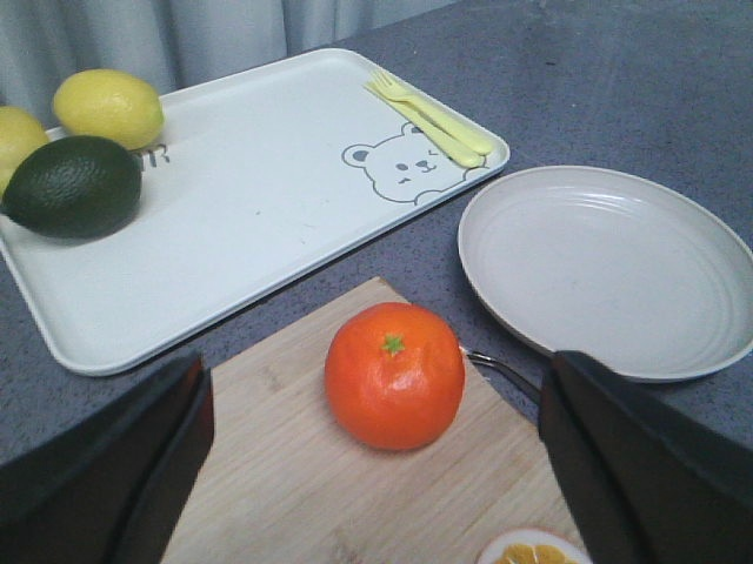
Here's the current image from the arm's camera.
The orange measures 2.7 in across.
From the viewpoint of this photo, the lemon is 17.4 in away.
Depth-wise, of the bear drawing and the orange, the nearer is the orange.
As the crow flies, the lemon @ (110, 108) to the bear drawing @ (399, 168) is 9.1 in.
